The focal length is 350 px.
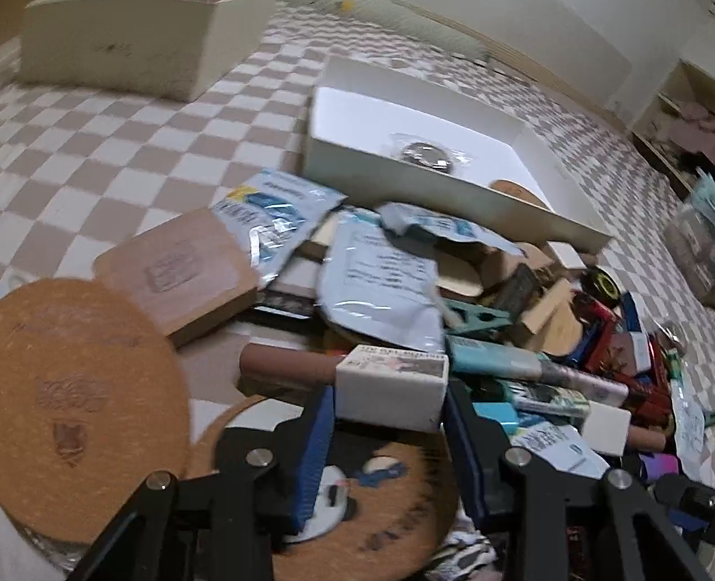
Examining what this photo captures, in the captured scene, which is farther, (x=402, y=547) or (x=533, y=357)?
(x=533, y=357)

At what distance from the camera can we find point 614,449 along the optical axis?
0.156 metres

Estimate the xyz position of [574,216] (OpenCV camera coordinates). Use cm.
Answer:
(25.5, -9.1, 34.7)

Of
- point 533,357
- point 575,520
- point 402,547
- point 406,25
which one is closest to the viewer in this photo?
point 575,520

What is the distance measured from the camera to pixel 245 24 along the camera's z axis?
0.322 meters

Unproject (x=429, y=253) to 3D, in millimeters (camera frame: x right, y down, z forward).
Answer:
(45, -23, 214)

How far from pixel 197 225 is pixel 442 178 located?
0.165 metres

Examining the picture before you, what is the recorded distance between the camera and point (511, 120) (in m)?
0.448

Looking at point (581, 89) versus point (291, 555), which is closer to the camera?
point (291, 555)

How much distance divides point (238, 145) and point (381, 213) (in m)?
0.145

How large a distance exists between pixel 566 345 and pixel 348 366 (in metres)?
0.184

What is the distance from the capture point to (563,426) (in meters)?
0.165

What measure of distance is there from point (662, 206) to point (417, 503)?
1164mm

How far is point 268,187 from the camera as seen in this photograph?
0.702 ft

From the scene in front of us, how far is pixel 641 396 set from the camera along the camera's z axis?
0.536ft

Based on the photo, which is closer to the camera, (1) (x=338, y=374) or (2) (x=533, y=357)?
(1) (x=338, y=374)

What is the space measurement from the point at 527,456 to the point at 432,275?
13.9 cm

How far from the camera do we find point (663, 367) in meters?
0.220

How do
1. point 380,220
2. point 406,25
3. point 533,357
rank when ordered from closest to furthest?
point 533,357 → point 380,220 → point 406,25

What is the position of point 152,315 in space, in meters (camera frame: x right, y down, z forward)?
(-0.088, 0.010, 0.130)

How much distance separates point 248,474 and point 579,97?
5.487ft

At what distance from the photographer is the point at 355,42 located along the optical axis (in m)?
0.649

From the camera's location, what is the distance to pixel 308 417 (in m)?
0.095
